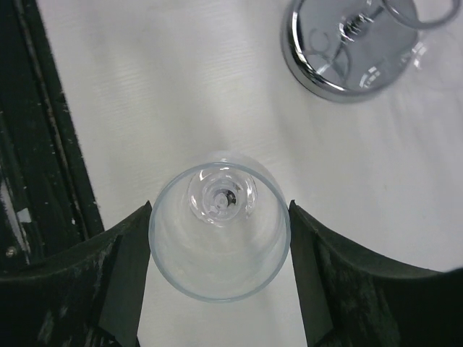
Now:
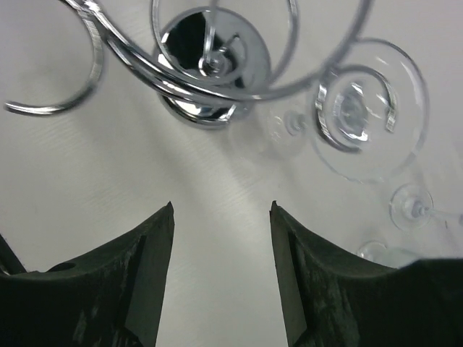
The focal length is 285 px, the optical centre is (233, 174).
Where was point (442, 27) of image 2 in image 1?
out of view
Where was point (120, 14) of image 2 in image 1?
out of view
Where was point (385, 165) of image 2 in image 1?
out of view
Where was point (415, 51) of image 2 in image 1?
out of view
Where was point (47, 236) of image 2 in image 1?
[123, 173]
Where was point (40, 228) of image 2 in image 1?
[119, 163]
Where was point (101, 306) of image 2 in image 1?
on the gripper
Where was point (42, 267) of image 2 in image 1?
[110, 204]
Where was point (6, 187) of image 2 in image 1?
[98, 112]
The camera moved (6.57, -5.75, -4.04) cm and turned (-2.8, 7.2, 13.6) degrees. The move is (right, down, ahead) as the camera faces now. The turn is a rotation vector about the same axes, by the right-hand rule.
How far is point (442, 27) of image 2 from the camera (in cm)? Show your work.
Same point in image 1: out of view, so can't triangulate
Estimated depth: about 40.2 cm
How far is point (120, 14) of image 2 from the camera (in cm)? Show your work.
Same point in image 1: out of view, so can't triangulate
Estimated depth: about 33.7 cm
